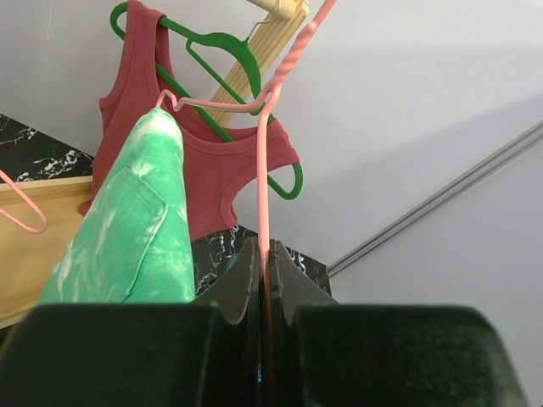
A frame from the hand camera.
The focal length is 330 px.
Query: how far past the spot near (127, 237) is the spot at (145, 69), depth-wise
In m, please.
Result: 0.308
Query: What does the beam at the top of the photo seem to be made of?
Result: It seems to be made of light-coloured wood.
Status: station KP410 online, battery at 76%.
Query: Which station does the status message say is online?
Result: Station KP410
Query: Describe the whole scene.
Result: Dark gripper jaws fill the bottom of the view, with a thin pink hanger rising from between them and a green and white patterned garment to the left. Behind, a dusty pink sleeveless top hangs on a green hanger near a wooden beam. The background has a pale wall and a black surface with white veins.
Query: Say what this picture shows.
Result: A dark gripper is at a thin pink hanger, with a green and white garment beside it and a sleeveless top hanging behind.
